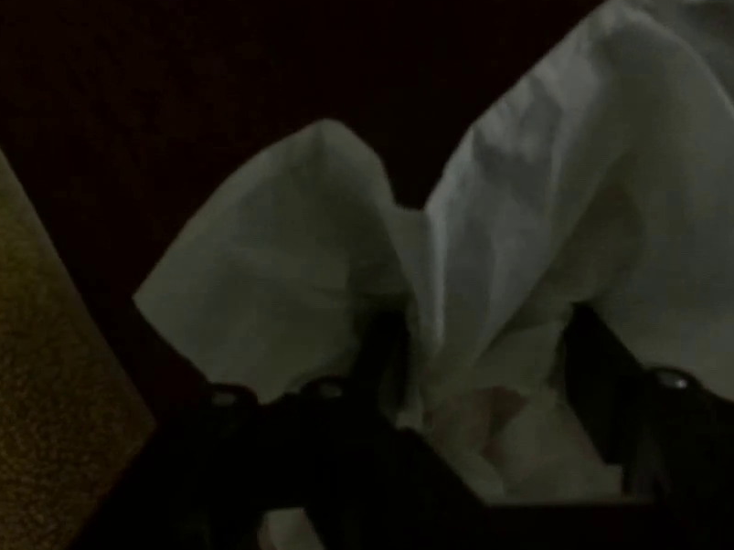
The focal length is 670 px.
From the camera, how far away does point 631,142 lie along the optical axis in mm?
137

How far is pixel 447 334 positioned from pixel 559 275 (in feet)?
0.096

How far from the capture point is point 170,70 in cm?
13.4

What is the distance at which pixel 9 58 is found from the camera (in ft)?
0.424

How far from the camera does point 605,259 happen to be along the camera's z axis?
14.6 cm

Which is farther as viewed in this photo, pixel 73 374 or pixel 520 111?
pixel 73 374

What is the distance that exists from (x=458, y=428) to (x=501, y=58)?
0.084m

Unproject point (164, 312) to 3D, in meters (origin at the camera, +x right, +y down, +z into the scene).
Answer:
(-0.042, 0.008, 0.137)

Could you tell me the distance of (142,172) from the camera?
5.55 inches

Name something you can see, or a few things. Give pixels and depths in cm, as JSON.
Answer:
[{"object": "thin white sheet", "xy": [688, 203], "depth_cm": 13.9}]

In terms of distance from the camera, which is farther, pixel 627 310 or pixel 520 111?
pixel 627 310

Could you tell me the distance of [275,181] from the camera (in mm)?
133

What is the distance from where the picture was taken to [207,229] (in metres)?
0.133

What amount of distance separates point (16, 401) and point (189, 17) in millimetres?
89

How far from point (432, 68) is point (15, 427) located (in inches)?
4.68

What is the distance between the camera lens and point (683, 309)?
148mm

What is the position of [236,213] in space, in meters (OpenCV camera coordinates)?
(-0.026, -0.012, 0.133)
